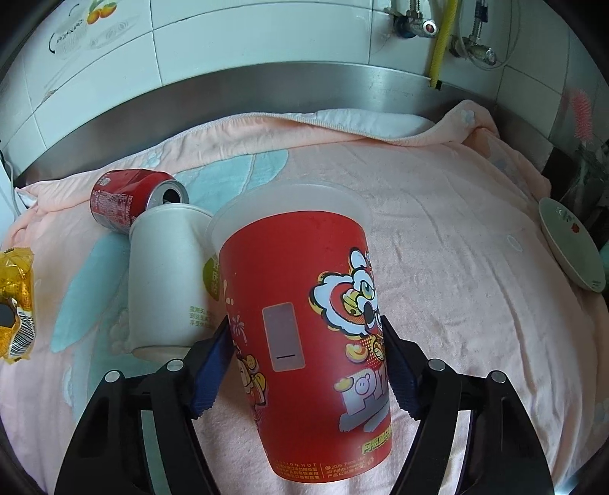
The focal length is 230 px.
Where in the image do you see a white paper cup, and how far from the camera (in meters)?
(164, 282), 0.104 meters

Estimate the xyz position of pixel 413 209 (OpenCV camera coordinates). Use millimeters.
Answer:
(110, -49, 213)

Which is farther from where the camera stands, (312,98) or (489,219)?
(312,98)

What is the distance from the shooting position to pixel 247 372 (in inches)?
3.16

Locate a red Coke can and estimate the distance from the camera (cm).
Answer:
[126, 202], 14.5 cm

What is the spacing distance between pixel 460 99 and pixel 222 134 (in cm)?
42.4

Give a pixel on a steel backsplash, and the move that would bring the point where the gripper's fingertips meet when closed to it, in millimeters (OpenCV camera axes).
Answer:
(267,91), offset (-54, -275, 141)

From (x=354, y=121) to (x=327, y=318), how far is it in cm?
29.8

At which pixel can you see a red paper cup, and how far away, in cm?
(308, 335), 7.3 cm

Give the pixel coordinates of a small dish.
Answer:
[571,248]

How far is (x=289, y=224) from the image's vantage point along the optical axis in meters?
0.087

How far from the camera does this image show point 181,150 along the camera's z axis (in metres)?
0.267

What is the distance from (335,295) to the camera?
80 mm

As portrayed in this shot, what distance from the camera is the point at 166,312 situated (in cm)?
9.8

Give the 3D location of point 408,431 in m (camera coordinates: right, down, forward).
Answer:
(0.063, 0.103, 0.101)

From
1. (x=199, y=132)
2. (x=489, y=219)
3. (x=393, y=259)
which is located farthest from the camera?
(x=199, y=132)

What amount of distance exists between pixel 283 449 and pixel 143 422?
11.4 centimetres

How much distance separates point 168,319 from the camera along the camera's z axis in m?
0.097

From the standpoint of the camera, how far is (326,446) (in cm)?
6.0

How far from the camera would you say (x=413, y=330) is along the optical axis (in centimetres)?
14.2

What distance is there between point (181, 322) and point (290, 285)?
0.202 feet

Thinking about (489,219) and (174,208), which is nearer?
(174,208)
